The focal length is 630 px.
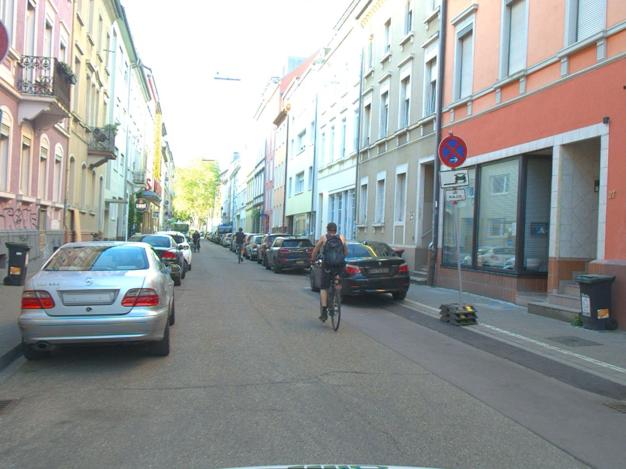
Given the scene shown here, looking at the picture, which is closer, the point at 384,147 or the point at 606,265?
the point at 606,265

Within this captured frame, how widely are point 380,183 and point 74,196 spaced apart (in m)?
12.1

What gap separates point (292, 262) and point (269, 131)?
39.7 metres

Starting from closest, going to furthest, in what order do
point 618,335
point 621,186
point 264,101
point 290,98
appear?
point 618,335 → point 621,186 → point 290,98 → point 264,101

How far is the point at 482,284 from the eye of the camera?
1660cm

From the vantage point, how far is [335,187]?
33840mm

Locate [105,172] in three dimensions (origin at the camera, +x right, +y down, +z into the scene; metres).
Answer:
(-10.46, -3.00, 31.62)

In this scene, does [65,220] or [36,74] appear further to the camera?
[65,220]

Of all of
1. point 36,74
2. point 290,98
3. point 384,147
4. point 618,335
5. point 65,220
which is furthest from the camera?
point 290,98

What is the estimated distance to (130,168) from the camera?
4450cm

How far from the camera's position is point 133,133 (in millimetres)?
46398

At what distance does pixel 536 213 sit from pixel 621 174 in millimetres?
3624

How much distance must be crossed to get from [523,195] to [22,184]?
12.9 meters

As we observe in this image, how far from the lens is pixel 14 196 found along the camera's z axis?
15.1m

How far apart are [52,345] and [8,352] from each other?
4.19ft

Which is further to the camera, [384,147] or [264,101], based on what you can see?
[264,101]

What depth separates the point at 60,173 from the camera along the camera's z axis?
21278 mm

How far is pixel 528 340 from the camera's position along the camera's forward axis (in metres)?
10.0

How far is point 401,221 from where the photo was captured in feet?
75.6

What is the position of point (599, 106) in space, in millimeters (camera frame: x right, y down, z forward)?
(5458, -2320, 12096)

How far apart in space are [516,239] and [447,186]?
4.06 m

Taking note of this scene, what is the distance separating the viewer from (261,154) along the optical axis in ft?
232

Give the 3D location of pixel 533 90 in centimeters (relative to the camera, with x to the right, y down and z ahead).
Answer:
(485, -304, 1397)
